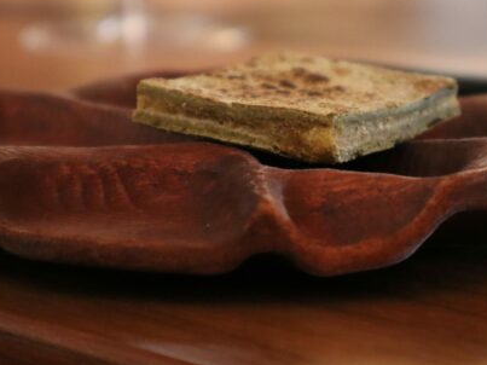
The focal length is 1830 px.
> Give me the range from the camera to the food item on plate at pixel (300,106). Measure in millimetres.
384
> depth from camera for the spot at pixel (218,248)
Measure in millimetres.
359
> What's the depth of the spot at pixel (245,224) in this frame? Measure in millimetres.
358
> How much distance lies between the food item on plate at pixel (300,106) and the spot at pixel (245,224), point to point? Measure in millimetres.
37
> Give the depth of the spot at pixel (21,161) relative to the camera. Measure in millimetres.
386
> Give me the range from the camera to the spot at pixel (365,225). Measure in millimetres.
365
